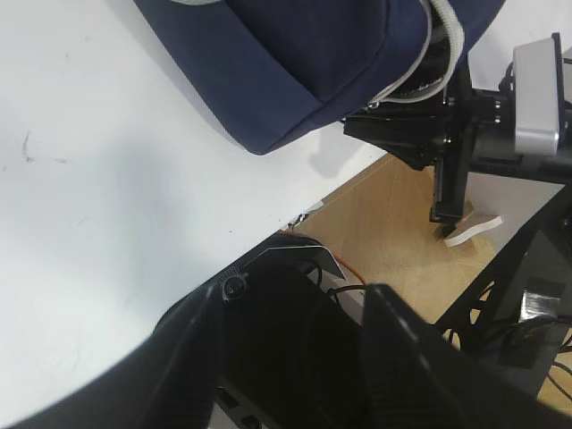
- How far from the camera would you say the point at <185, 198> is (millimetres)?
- About 344 mm.
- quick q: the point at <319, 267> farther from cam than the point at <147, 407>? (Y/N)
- Y
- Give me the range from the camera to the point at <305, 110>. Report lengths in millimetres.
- Close to 250 mm.
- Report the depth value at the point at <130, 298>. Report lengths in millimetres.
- Somewhere near 325 mm.
